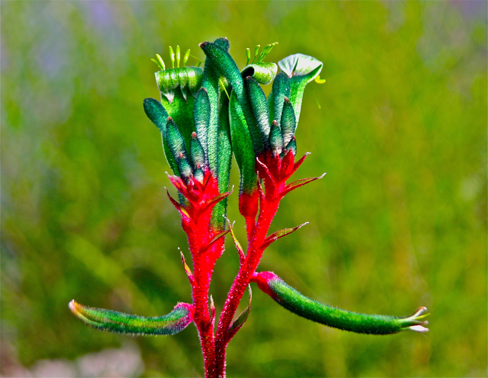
The red flower stalk at (258, 237) and the hairy green flower tube at (334, 312): distance?
A. 7 cm
B. 4 cm
Answer: B
The surface at (206, 108) and the surface at (188, 185): distance?
A. 3 cm
B. 4 cm
Answer: A
The surface at (374, 320) and the surface at (213, 164): distance?
A. 15 cm
B. 7 cm
C. 11 cm
Answer: B
i need the depth for the hairy green flower tube at (334, 312)
A. 40 cm
B. 20 cm
Answer: B
please estimate depth for the red flower stalk at (258, 237)
A. 15 cm
B. 21 cm
Answer: B
I want to know how far the surface at (206, 108) is from the camera.
A. 21 cm
B. 13 cm
Answer: A
Need depth of the surface at (188, 185) from the camera.
A. 35 cm
B. 13 cm
C. 21 cm
Answer: C
I'd like the distance from the camera to the surface at (213, 164).
A. 21 cm
B. 13 cm
Answer: A
